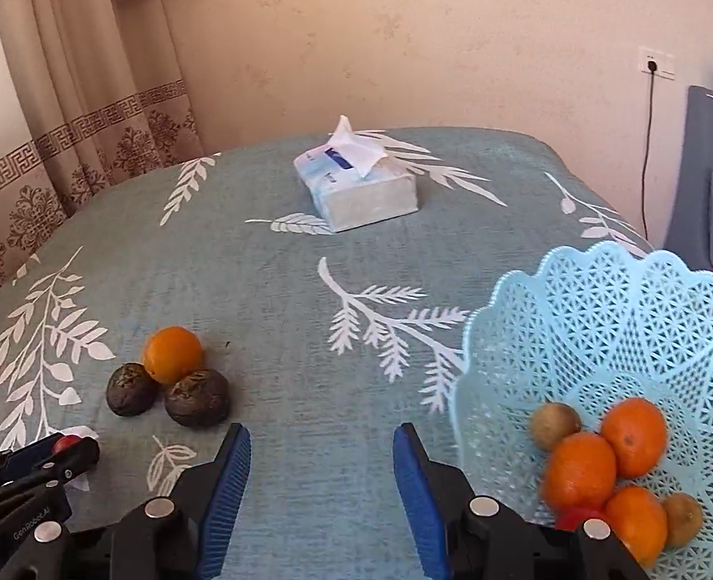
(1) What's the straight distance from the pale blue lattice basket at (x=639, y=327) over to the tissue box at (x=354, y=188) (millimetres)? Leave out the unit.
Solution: 257
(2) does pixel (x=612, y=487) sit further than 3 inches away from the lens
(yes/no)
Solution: yes
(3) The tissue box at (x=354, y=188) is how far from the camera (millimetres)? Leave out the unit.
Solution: 344
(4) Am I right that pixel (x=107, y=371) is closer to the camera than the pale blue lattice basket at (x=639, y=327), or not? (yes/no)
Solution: no
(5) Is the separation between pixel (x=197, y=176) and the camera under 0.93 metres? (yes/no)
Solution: yes
